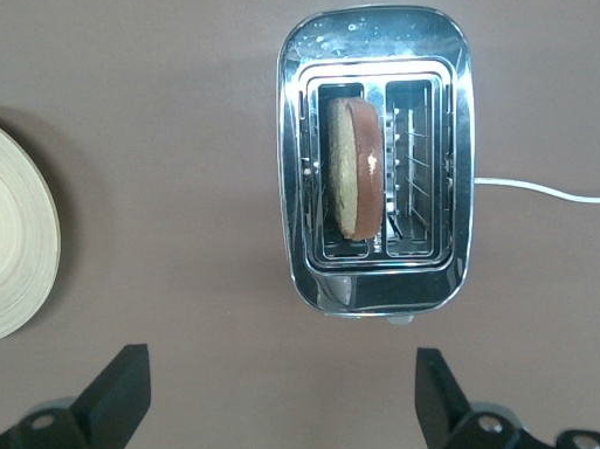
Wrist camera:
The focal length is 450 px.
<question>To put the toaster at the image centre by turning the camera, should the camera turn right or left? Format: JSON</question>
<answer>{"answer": "right"}</answer>
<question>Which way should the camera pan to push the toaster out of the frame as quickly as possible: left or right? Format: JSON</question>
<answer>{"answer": "left"}</answer>
